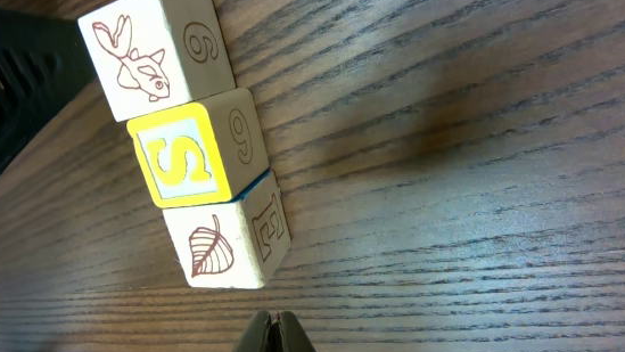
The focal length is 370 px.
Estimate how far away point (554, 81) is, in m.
0.097
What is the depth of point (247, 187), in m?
0.121
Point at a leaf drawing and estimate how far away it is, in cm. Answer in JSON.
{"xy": [213, 260], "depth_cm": 12.1}
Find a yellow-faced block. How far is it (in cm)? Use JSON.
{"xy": [198, 139], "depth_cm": 10.6}
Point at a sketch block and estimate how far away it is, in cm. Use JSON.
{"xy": [153, 37], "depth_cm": 10.0}
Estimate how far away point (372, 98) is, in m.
0.115
